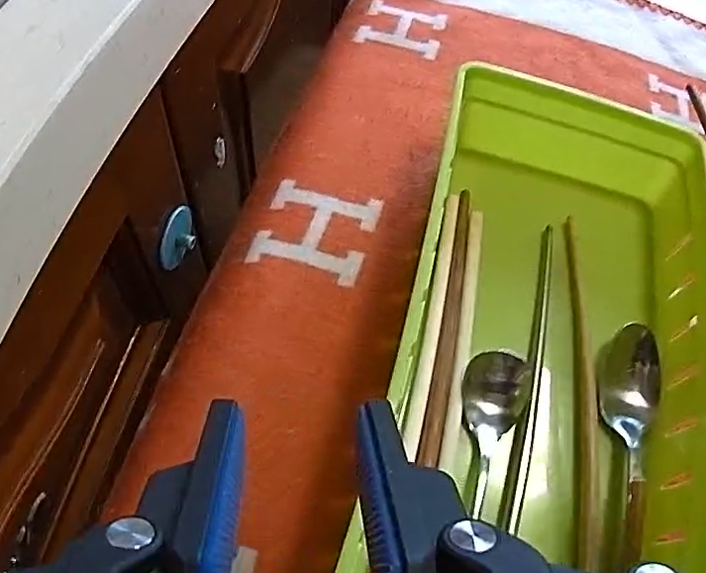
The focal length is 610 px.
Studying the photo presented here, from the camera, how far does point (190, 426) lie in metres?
0.208

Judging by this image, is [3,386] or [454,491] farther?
[3,386]

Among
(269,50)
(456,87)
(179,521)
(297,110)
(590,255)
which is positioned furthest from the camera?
(269,50)

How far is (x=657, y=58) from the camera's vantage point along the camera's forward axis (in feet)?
1.110

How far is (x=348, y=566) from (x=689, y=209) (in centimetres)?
20.2

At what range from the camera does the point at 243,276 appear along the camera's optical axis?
0.240 m

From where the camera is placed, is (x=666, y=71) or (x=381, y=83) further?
(x=666, y=71)

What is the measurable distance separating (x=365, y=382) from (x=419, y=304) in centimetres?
4.9

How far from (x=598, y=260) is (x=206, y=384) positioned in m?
0.173

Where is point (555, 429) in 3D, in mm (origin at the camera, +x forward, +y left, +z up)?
(216, -77, -54)

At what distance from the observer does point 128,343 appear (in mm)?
322

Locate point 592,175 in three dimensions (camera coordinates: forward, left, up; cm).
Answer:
(27.0, -11.4, 5.1)

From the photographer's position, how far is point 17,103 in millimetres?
152

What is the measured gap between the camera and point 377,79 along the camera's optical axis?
300mm

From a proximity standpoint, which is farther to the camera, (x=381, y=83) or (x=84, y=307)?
(x=381, y=83)

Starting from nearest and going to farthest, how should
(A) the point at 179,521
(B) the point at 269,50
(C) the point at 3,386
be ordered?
(A) the point at 179,521 < (C) the point at 3,386 < (B) the point at 269,50

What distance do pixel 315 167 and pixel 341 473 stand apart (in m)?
0.135

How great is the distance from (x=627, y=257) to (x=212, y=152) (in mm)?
236

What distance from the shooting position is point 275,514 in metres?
0.196

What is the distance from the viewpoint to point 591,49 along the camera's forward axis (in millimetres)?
334

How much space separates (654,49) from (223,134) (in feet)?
0.933

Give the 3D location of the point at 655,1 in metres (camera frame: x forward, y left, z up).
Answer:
(0.381, -0.233, 0.209)

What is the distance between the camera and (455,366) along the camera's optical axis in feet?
0.724
